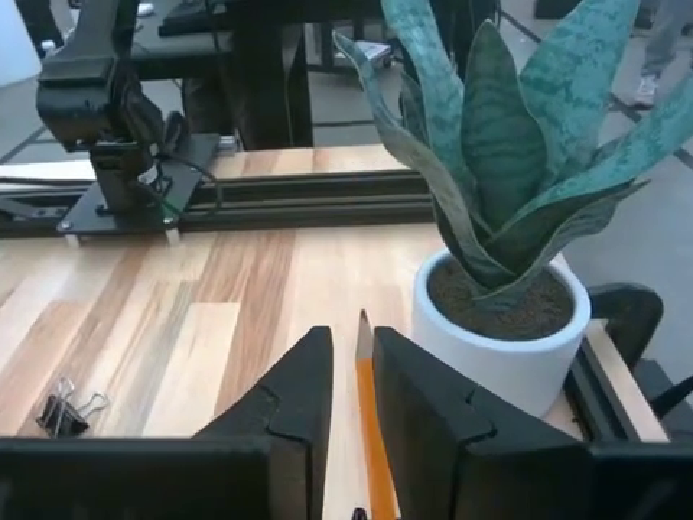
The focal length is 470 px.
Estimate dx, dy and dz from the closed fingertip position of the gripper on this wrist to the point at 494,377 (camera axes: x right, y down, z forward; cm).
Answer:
(7.8, 4.5, 15.1)

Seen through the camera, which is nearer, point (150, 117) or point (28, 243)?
point (150, 117)

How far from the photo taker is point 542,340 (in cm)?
24.7

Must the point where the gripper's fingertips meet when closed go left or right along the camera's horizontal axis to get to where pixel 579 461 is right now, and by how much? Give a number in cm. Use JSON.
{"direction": "right", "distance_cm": 1.7}

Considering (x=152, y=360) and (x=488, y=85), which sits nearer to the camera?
(x=488, y=85)

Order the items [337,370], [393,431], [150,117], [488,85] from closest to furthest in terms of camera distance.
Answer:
[393,431], [488,85], [337,370], [150,117]

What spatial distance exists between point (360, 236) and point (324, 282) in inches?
2.88

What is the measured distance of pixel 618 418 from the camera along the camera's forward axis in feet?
0.886

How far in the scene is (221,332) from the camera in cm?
35.7

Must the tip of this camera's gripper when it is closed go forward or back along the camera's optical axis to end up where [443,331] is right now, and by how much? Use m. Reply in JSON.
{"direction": "forward", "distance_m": 0.149}

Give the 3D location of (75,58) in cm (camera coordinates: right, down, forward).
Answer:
(-23.3, -17.3, 38.2)

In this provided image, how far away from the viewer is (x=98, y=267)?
42.7cm

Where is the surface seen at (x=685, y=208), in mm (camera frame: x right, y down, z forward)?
(1340, -204, 1964)

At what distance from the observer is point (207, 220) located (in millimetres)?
462

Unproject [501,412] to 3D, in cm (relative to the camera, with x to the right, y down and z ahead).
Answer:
(2.2, 2.2, 6.8)

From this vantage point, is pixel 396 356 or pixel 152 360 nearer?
pixel 396 356

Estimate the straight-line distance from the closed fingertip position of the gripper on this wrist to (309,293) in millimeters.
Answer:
281

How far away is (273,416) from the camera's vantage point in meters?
0.063

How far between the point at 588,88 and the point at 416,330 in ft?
0.509

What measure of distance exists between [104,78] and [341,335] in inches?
11.43

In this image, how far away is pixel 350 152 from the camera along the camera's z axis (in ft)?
1.907

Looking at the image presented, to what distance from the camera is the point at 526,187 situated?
0.713 feet

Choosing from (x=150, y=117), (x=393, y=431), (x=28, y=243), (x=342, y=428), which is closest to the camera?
(x=393, y=431)

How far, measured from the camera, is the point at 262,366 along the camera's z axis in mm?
331

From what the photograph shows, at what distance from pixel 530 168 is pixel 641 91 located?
323.6 cm

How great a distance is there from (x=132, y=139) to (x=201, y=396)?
0.822 feet

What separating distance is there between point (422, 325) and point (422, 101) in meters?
0.126
